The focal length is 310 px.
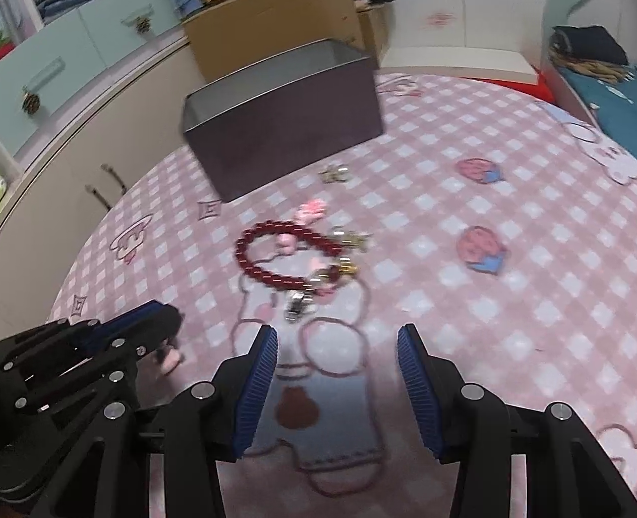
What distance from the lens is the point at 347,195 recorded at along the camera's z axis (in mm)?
203

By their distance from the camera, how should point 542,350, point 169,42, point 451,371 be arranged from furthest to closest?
point 169,42, point 542,350, point 451,371

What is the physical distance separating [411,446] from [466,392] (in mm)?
56

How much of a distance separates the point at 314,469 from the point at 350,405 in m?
0.034

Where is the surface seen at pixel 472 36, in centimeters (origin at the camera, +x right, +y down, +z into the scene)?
(68.4, -101.6, 102.3)

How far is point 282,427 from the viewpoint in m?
0.128

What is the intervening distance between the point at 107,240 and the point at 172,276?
0.425 ft

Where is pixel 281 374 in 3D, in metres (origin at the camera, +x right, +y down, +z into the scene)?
(-0.018, 0.056, 0.144)

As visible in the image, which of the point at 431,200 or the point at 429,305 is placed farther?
the point at 431,200

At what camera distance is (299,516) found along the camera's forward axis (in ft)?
0.330

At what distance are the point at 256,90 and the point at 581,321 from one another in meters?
0.306

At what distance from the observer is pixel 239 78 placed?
245 mm

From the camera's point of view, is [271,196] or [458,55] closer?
[271,196]

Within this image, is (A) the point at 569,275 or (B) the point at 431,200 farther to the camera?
(B) the point at 431,200

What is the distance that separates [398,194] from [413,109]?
0.113m

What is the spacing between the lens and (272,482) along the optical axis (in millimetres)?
113

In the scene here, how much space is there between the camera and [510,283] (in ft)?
0.448

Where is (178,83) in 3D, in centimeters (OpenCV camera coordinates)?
(-44.2, -53.6, 78.5)

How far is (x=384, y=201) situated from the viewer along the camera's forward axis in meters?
0.191

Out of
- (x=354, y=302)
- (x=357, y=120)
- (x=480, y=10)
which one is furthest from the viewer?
(x=480, y=10)

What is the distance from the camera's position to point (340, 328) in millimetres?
150

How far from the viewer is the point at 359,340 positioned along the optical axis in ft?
0.472

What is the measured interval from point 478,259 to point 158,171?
32.6 centimetres
